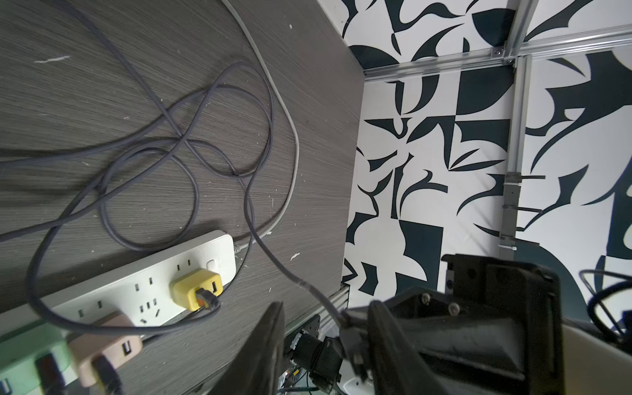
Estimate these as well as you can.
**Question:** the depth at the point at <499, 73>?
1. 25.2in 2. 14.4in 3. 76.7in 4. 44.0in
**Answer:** 1

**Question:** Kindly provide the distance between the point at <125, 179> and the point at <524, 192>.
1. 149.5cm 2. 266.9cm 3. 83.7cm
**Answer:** 3

